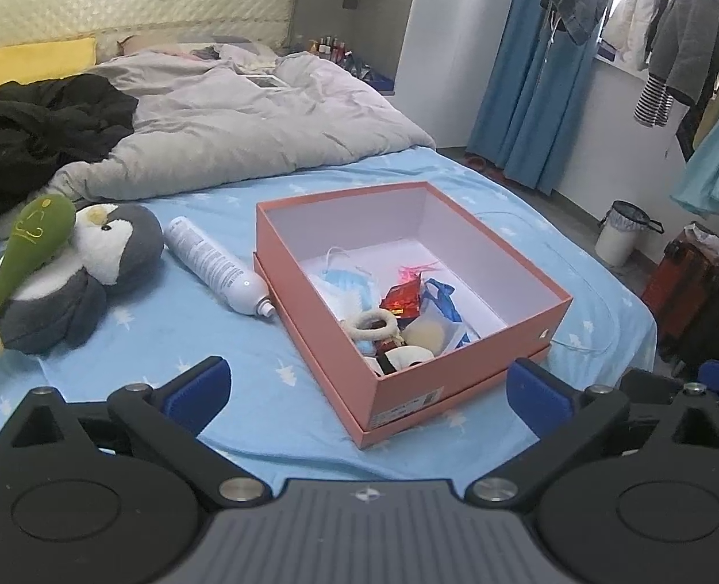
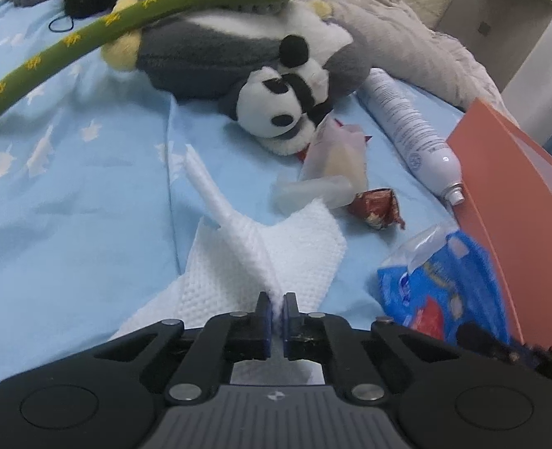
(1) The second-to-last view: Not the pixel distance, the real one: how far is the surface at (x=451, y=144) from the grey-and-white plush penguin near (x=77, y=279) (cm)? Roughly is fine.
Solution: 240 centimeters
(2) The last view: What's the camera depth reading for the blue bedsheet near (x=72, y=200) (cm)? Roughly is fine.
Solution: 17 centimeters
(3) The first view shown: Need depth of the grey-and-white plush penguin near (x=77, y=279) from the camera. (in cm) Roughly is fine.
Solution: 47 centimeters
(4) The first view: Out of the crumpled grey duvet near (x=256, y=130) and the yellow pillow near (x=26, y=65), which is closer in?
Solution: the crumpled grey duvet
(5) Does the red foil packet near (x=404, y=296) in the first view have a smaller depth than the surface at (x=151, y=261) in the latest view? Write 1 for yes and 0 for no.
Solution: 0
